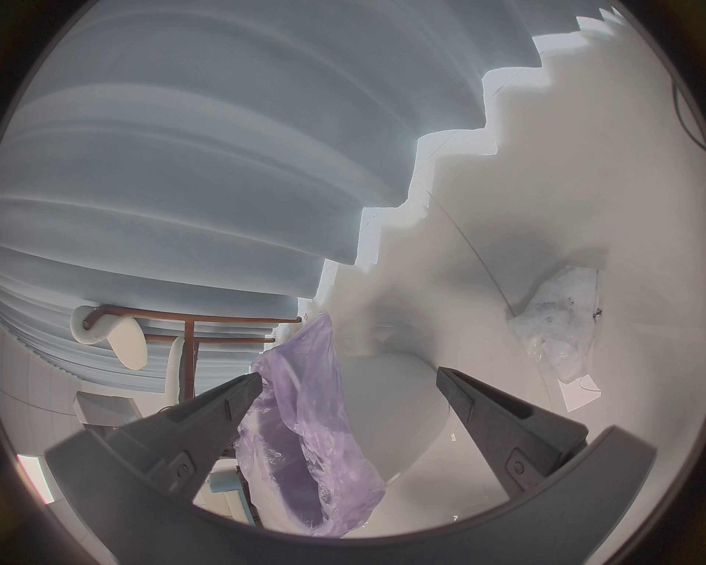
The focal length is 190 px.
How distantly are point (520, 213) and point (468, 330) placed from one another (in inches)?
7.44

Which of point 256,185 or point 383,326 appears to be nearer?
point 256,185

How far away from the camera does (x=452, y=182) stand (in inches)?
11.68

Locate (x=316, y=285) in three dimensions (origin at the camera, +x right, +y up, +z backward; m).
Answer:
(-0.112, -0.009, -0.581)

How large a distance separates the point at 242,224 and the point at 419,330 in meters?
0.357

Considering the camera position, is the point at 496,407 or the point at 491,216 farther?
the point at 491,216

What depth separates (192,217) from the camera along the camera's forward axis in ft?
0.772

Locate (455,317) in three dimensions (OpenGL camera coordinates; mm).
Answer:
(163, -56, -277)

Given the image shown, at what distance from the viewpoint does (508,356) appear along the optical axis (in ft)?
0.674

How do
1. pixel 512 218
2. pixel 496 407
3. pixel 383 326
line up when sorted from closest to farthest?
1. pixel 496 407
2. pixel 512 218
3. pixel 383 326

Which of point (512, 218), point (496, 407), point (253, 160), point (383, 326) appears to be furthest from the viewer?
point (383, 326)

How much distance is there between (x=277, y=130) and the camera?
0.187 m

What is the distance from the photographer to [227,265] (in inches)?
16.18

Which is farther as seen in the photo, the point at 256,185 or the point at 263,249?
the point at 263,249

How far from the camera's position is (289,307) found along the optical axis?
66.0cm

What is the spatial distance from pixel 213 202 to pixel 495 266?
445 millimetres

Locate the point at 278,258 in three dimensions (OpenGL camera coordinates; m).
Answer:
(-0.199, 0.064, -0.489)

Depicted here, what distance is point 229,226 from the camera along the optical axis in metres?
0.273

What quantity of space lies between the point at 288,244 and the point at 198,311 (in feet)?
1.295

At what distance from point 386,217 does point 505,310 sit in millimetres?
305

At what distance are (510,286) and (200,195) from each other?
482mm

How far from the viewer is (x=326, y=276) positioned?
1.937 ft

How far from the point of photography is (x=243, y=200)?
0.283 metres
